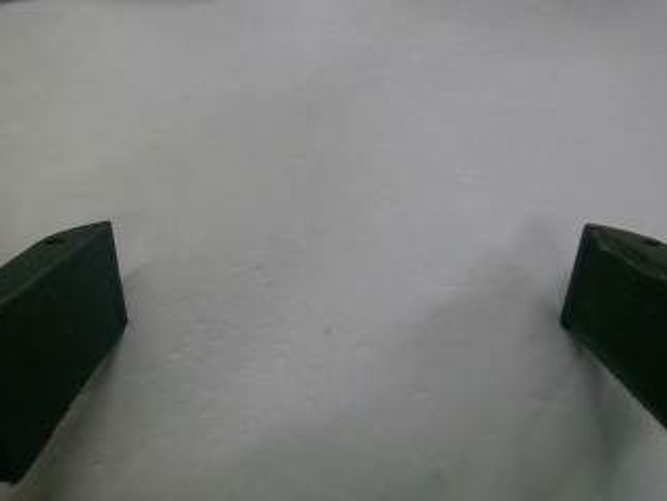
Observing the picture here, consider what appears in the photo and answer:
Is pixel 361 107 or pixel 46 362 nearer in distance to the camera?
pixel 46 362

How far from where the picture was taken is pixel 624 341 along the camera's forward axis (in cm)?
7.4

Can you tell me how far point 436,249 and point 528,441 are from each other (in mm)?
43

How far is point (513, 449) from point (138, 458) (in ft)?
0.237

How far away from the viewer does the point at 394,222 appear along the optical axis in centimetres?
10.8

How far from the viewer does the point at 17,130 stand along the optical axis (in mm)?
111

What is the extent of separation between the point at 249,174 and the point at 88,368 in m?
0.057

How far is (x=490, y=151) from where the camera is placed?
118 mm

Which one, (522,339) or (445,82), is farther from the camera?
(445,82)

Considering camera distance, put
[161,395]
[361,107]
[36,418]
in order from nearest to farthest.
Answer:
1. [36,418]
2. [161,395]
3. [361,107]

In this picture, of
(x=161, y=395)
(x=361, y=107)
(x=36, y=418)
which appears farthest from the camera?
(x=361, y=107)

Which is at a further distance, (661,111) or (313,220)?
(661,111)

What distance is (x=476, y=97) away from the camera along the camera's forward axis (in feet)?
0.410

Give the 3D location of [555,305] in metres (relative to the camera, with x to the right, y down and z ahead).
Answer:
(0.049, 0.012, 0.102)

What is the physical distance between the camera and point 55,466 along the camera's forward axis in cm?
8.2

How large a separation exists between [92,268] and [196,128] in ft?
0.174

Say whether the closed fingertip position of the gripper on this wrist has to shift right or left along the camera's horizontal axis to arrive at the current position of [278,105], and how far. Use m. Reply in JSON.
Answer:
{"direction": "left", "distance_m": 0.020}

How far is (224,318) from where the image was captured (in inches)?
3.76

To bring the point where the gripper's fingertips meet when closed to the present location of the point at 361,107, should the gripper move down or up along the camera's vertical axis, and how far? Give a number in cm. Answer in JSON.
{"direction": "up", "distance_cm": 4.0}

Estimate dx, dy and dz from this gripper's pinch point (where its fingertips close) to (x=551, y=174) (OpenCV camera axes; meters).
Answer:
(0.050, -0.021, 0.004)

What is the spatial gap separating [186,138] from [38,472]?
79mm

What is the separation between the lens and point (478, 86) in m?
0.126

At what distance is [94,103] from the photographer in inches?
4.56

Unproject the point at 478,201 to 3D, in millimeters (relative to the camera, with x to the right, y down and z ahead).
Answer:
(35, -12, 112)

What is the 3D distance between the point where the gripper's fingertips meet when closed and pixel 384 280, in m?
0.013

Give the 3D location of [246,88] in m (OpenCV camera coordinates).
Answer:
(-0.023, -0.044, 0.121)

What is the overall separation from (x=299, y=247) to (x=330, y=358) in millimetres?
26
